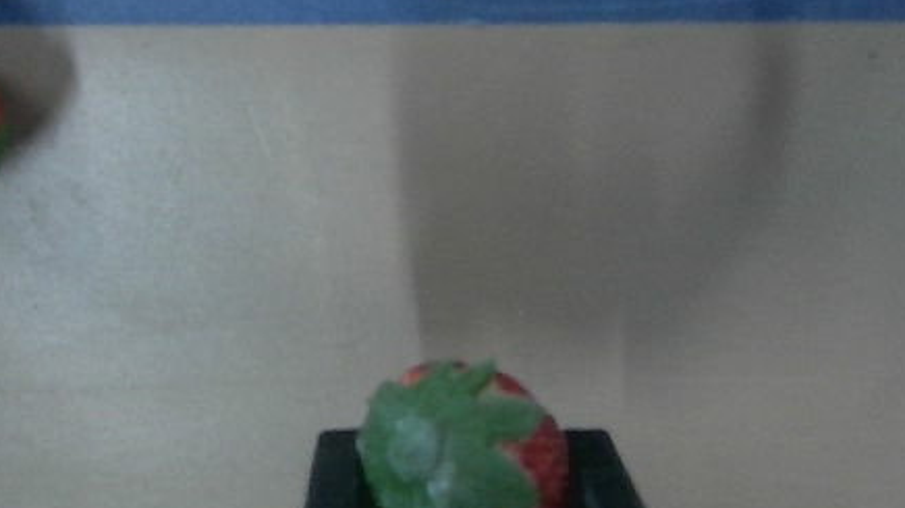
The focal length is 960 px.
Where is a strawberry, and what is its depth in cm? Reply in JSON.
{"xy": [465, 463], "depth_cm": 12.5}
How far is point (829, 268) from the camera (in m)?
0.17
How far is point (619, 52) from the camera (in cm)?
16.1
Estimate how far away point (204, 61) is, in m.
0.16
